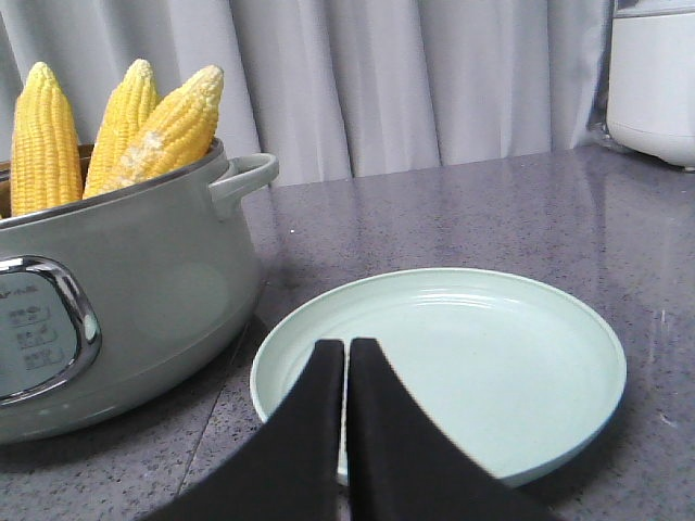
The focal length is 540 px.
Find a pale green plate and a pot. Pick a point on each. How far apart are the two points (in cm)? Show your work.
Pale green plate: pixel (507, 360), depth ≈ 31.3 cm
Pot: pixel (128, 284), depth ≈ 28.7 cm
Difference across the image ≈ 21.3 cm
Depth difference = 31.3 − 28.7 = 2.6 cm
Distance = √(difference across the image² + depth difference²) = √(21.3² + 2.6²) = 21.5 cm
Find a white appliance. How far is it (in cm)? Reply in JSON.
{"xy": [649, 118], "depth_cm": 60.3}
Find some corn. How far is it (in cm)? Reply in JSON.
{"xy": [134, 100], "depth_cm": 42.7}
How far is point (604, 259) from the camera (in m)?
0.435
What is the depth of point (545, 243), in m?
0.480
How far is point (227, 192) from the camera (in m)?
0.332
